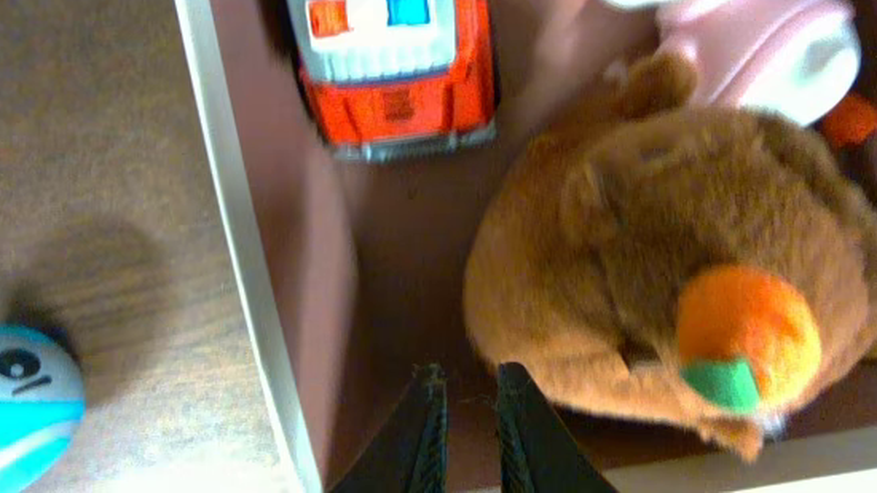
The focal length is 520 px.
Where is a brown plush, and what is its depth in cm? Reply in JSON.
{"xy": [651, 197], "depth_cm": 10.9}
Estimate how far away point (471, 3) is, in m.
0.14
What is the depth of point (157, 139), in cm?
19.7
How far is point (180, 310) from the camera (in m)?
0.20
